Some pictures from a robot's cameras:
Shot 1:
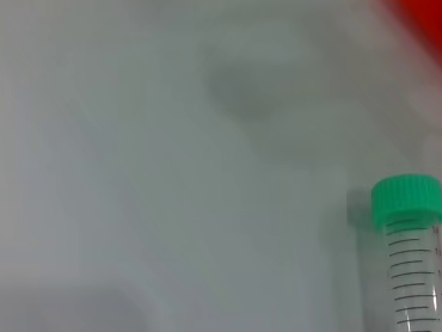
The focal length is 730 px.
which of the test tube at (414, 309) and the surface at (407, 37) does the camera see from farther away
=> the surface at (407, 37)
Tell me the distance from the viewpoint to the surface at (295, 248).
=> 199mm
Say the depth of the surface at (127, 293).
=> 182mm
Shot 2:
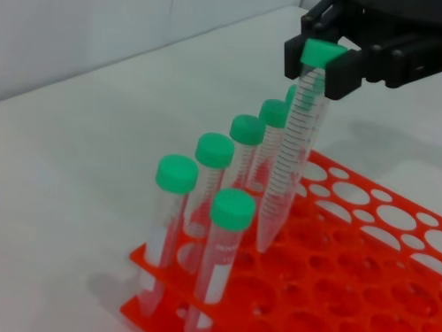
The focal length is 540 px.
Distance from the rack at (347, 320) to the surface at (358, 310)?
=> 15mm
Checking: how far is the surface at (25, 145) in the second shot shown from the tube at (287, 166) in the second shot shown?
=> 236mm
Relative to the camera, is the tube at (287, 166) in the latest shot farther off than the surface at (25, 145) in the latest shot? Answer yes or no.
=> no
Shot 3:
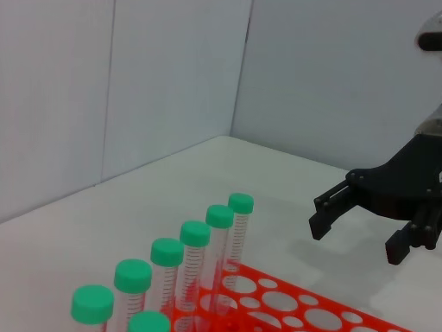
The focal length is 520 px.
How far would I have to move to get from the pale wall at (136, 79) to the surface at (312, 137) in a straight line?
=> 387mm
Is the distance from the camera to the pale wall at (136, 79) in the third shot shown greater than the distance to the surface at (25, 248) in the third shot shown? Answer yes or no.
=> yes
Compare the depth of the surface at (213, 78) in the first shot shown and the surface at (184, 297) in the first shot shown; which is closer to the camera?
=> the surface at (184, 297) in the first shot shown
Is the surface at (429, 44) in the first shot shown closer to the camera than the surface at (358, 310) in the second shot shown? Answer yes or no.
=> yes
